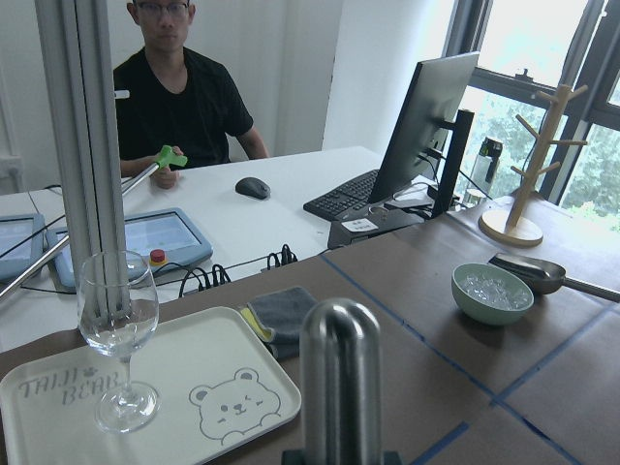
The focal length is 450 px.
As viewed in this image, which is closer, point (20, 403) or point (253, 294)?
point (20, 403)

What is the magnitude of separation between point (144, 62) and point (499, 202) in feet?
3.847

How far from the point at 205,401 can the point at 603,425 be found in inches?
20.73

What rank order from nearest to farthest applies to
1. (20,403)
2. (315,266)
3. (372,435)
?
1. (372,435)
2. (20,403)
3. (315,266)

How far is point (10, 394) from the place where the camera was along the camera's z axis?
51.5cm

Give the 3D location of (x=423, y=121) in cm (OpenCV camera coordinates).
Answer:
(26.2, -26.2, 104.1)

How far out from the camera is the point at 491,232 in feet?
3.503

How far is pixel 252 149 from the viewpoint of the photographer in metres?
1.769

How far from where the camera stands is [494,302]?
0.770m

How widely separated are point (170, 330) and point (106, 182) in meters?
0.231

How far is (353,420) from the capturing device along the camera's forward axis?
4.34 inches

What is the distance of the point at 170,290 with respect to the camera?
2.862ft

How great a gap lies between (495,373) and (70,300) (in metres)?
0.729

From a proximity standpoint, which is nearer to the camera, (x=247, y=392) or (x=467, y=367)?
(x=247, y=392)

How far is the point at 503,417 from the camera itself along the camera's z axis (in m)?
0.592

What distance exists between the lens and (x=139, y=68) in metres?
1.449

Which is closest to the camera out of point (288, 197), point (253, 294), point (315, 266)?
point (253, 294)

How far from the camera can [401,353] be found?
67.1 cm

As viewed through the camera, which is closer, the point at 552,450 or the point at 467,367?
the point at 552,450

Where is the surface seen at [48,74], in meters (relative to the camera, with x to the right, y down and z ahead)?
(-0.264, -0.163, 0.453)

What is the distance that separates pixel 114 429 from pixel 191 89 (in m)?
1.256

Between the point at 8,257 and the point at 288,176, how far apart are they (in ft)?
2.725

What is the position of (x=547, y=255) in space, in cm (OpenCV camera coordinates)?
(53.4, 4.5, 101.3)
